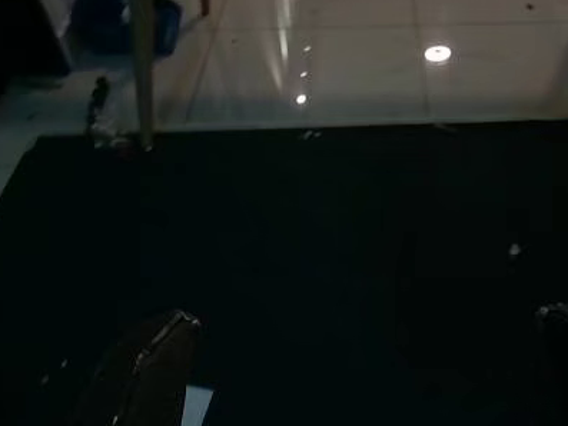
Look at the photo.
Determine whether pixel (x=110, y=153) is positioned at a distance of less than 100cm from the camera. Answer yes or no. no
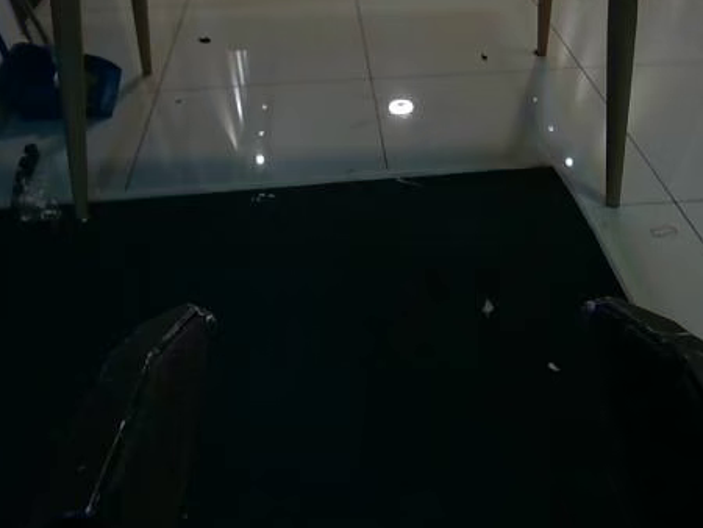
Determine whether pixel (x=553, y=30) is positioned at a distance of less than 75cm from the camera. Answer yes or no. no
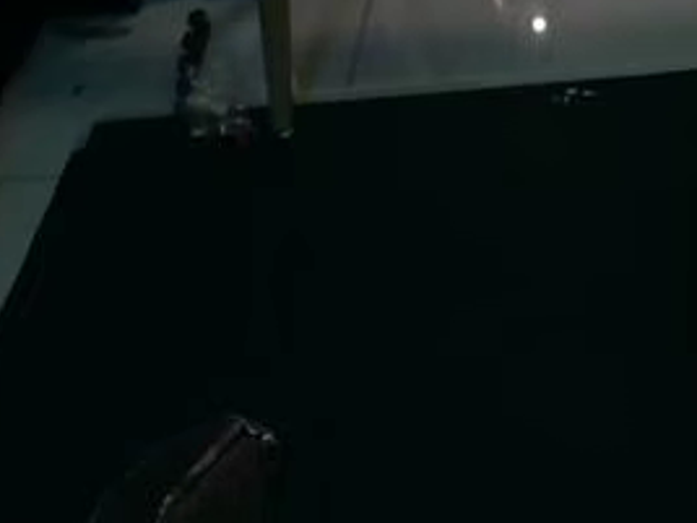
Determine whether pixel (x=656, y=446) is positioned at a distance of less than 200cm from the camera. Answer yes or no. yes
